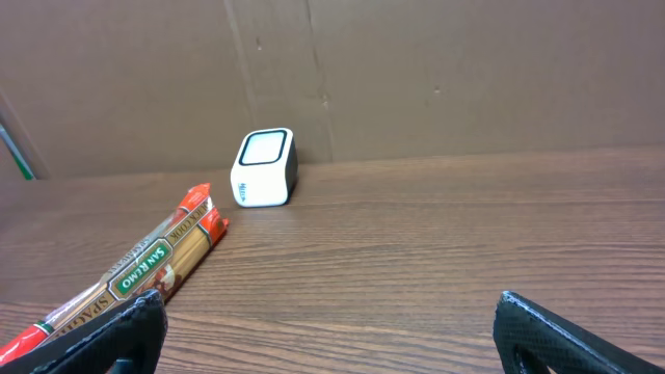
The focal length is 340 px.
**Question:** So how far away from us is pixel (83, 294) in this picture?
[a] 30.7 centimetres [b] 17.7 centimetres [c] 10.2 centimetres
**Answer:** a

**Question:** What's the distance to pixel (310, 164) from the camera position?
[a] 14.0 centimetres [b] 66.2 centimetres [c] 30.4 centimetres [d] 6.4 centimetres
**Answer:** b

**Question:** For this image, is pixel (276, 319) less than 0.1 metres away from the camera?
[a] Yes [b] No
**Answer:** b

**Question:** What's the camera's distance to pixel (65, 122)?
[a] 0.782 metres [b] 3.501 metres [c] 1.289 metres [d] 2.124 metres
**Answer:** a

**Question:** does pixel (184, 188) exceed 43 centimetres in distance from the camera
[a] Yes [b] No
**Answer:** a

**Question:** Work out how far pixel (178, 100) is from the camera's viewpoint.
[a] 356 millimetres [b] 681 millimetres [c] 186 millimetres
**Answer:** b

